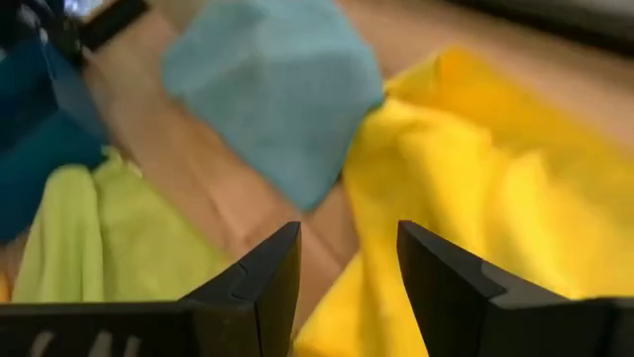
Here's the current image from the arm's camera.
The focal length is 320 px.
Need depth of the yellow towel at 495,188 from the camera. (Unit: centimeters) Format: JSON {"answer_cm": 19.1}
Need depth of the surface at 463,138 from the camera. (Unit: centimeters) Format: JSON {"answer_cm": 21.0}
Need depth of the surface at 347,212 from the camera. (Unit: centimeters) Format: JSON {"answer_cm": 22.6}
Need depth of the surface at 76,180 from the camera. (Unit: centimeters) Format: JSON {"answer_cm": 30.7}
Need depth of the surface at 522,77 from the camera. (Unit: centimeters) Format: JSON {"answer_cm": 22.6}
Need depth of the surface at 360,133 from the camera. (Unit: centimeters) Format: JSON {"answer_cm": 23.1}
